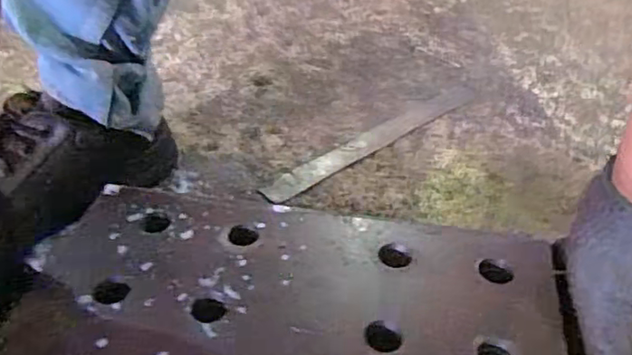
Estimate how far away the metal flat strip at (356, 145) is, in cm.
67.6
